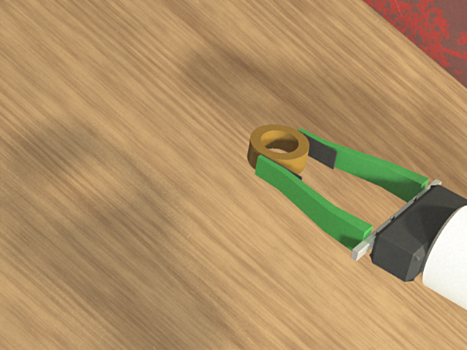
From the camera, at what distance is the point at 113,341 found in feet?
3.408

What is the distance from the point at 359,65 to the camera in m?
1.149

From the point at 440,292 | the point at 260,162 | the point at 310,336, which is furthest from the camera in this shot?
the point at 310,336

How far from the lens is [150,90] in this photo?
43.48 inches

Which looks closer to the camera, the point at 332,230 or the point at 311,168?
the point at 332,230

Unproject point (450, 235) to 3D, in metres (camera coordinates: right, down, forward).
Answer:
(0.161, 0.045, 0.813)

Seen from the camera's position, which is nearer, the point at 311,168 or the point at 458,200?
the point at 458,200

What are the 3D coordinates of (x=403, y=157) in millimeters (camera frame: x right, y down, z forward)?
(176, -18, 1133)

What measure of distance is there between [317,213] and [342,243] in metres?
0.031

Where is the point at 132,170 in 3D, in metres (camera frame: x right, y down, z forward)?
(-0.100, -0.004, 1.081)

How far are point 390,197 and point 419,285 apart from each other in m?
0.094

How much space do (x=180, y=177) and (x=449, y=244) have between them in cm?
35.2

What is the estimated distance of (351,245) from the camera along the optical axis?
84.3 centimetres

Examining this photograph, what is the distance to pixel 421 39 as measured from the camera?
215.8 cm

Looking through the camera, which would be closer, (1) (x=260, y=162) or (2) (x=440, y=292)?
(2) (x=440, y=292)

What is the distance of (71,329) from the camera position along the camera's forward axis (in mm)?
1035

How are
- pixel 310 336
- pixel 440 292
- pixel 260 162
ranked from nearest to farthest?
pixel 440 292 < pixel 260 162 < pixel 310 336

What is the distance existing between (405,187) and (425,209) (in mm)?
46

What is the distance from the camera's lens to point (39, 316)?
3.388 ft

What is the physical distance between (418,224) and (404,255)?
0.113ft

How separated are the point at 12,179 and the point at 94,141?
0.289 feet

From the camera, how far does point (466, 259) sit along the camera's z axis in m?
0.804

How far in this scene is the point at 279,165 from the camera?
88.7 cm
